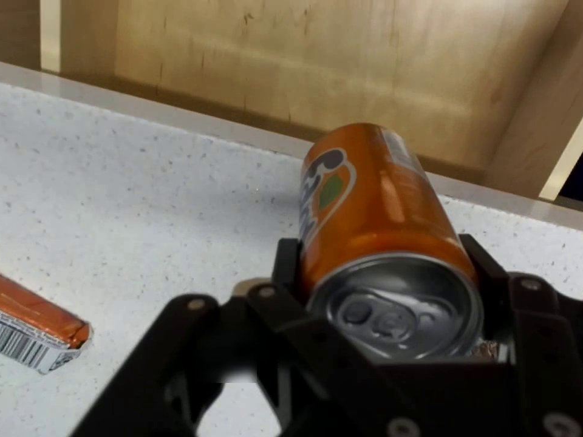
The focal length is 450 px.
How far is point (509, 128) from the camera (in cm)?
38.5
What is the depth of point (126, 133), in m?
0.246
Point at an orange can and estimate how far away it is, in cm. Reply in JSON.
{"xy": [387, 272], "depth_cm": 12.7}
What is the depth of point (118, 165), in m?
0.255
